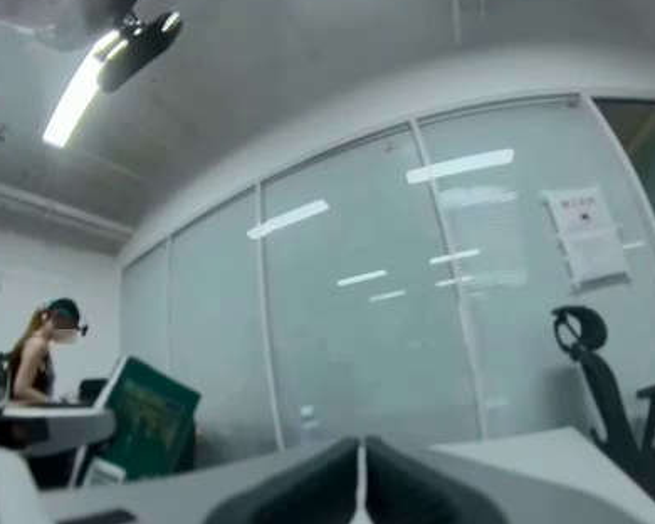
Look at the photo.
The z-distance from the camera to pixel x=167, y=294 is 2.03 m.
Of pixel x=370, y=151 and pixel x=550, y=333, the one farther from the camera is pixel x=370, y=151.
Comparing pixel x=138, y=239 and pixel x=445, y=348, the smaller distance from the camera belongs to pixel x=445, y=348.
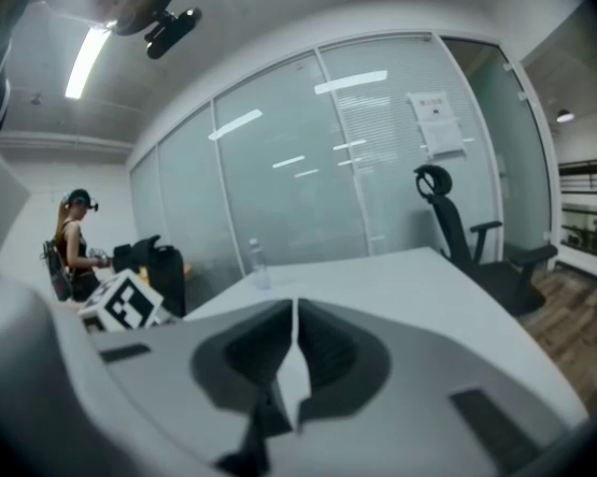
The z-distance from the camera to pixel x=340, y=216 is 1.08 m.
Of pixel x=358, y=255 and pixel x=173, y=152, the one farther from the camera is pixel x=173, y=152.
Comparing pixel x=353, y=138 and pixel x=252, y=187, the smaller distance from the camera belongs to pixel x=353, y=138.
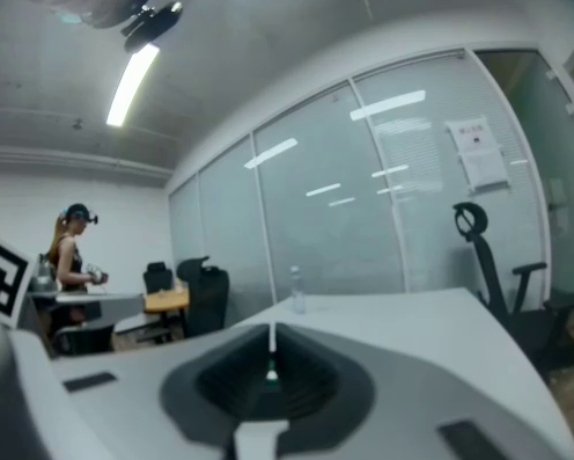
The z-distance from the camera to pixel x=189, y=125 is 2.55 m.
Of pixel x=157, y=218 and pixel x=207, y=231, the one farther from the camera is pixel x=157, y=218.
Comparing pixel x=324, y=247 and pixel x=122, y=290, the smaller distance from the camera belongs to pixel x=324, y=247.
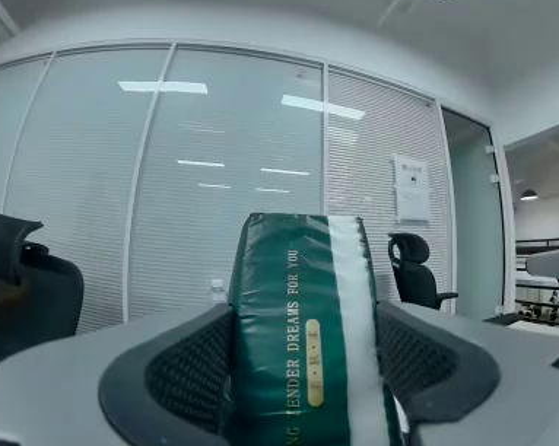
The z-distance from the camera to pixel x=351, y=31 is 1.40 m.
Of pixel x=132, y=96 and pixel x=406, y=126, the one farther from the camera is pixel x=406, y=126.
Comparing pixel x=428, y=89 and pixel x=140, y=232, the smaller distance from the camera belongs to pixel x=140, y=232.
